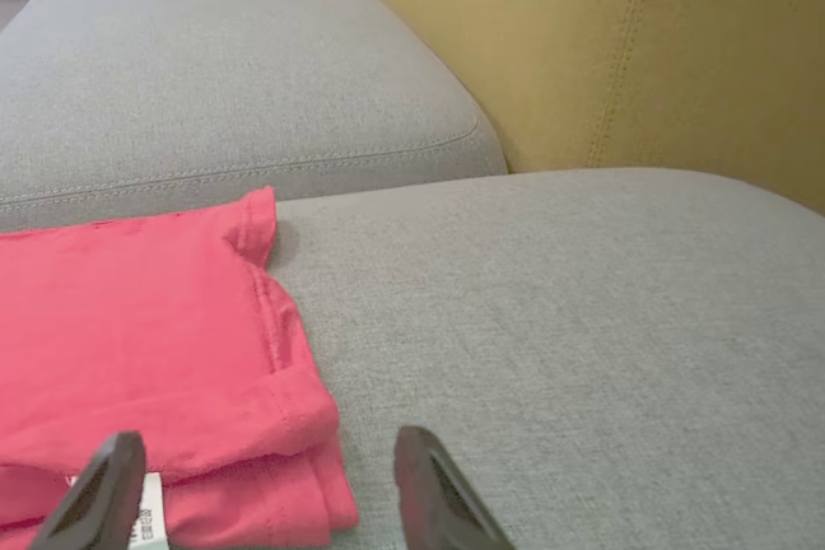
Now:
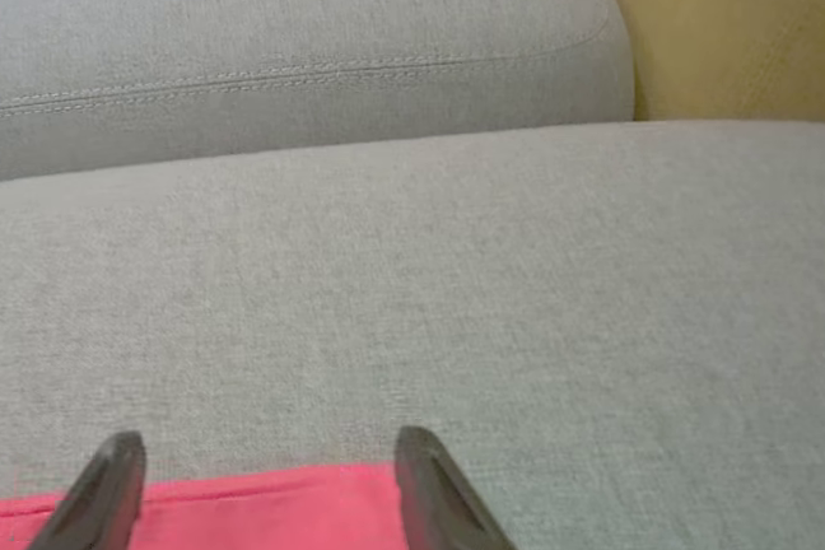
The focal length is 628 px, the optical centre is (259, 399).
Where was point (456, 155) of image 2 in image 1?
[357, 193]
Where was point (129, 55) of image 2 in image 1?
[113, 161]
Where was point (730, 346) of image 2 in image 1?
[547, 272]
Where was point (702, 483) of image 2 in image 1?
[526, 341]
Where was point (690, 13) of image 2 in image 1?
[536, 113]
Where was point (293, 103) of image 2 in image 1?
[241, 190]
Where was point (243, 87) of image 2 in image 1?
[202, 179]
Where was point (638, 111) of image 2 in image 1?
hidden
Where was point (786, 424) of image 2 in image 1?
[587, 308]
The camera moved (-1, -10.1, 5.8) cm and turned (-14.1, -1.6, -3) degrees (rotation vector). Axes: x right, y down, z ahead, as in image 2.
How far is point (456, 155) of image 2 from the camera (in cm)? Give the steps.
Match in image 1: (357, 193)
Lens distortion: small
With the camera's turn undone = (357, 193) rotated by (14.1, 1.6, 3) degrees = (405, 8)
Shift in y = 8 - 155 = -147 px
Pixels from centre = 8 - 399 = -391 px
Depth = (focal length * move down - pixels from centre * move ahead) / shift = (628 * (-10.1) - (-391) * 5.8) / (-147) = (-6342.8 - (-2267.8)) / (-147) = -4075 / (-147) = 27.7 cm
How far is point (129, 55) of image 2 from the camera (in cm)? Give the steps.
Match in image 1: (113, 161)
Lens distortion: small
With the camera's turn undone = (113, 161) rotated by (14.1, 1.6, 3) degrees = (131, -44)
Shift in y = -44 - 55 = -99 px
Pixels from centre = -44 - 399 = -443 px
Depth = (focal length * move down - pixels from centre * move ahead) / shift = (628 * (-10.1) - (-443) * 5.8) / (-99) = (-6342.8 - (-2569.4)) / (-99) = -3773.4 / (-99) = 38.1 cm
